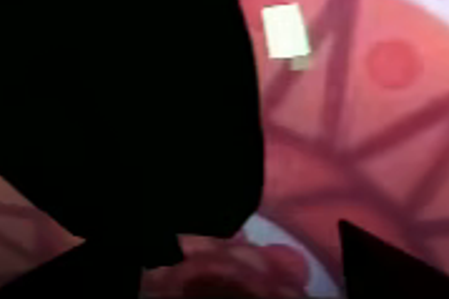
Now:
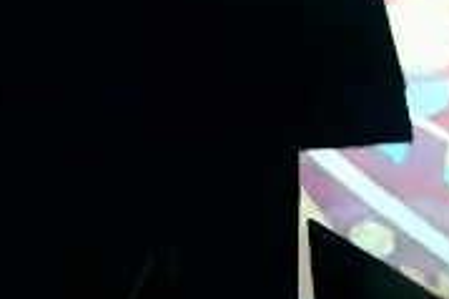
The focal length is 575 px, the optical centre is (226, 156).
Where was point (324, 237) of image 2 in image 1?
on the gripper
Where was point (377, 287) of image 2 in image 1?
on the gripper
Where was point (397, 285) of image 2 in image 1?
on the gripper
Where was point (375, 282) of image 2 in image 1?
on the gripper
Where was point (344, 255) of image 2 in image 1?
on the gripper
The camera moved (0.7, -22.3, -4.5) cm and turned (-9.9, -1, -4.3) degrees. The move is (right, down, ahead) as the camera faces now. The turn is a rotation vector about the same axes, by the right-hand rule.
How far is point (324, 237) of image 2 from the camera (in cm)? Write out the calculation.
Match in image 1: it moves with the camera, so can't triangulate
Depth by eye ≈ 15.1 cm
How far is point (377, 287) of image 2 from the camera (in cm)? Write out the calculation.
Match in image 1: it moves with the camera, so can't triangulate
Depth by eye ≈ 11.9 cm
